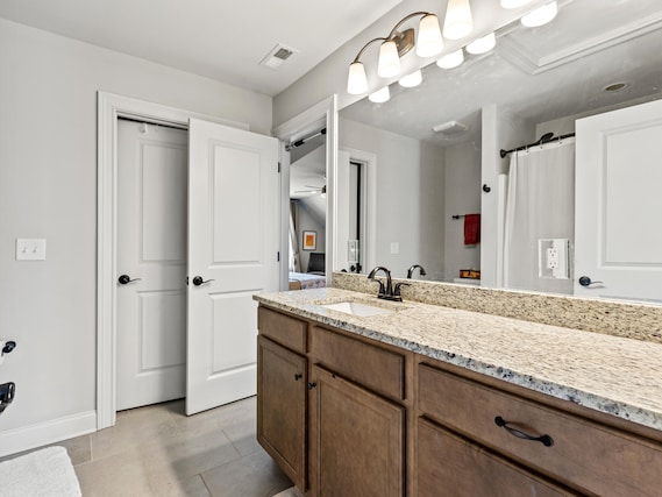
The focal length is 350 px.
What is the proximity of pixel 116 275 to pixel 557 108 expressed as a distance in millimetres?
2563

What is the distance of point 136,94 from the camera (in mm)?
2304

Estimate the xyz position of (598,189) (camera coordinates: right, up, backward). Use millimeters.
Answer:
(864, 191, -1130)

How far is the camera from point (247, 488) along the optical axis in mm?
1620

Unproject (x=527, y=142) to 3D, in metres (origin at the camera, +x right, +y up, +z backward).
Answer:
(0.74, 0.40, -1.32)

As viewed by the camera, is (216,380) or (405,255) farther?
(216,380)

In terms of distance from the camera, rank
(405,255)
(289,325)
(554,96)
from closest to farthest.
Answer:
(554,96)
(289,325)
(405,255)

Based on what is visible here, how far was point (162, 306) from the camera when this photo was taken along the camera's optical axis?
8.32 ft

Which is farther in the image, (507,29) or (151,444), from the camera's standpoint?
(151,444)

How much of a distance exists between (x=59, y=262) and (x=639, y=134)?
9.13 ft

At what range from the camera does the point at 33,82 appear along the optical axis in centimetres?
198

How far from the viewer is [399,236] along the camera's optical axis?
1.89 meters

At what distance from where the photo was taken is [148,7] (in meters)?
1.83

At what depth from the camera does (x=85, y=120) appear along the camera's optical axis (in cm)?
213

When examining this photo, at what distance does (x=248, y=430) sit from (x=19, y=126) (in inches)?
87.7

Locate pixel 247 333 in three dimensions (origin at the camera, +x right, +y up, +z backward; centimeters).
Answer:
(-64, -65, -261)

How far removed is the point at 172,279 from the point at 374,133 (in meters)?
1.79

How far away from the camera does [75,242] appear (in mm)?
2101

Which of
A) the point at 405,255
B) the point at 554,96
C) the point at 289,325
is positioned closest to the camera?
the point at 554,96

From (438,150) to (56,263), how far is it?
7.42ft

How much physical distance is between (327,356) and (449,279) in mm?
689

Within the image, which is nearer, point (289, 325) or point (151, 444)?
point (289, 325)

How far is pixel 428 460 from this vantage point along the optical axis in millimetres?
940
